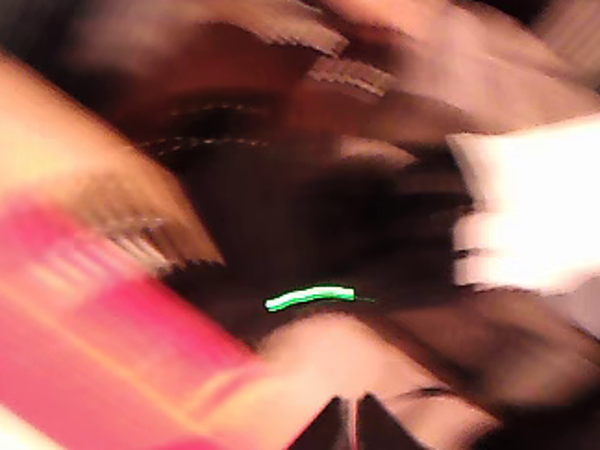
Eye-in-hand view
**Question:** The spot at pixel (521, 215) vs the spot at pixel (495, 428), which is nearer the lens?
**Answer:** the spot at pixel (521, 215)

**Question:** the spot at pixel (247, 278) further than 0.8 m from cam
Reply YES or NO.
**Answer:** NO

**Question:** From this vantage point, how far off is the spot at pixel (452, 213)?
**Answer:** 0.344 m

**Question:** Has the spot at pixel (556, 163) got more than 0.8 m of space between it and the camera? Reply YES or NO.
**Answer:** NO

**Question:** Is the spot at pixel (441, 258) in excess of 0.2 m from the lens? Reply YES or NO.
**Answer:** YES

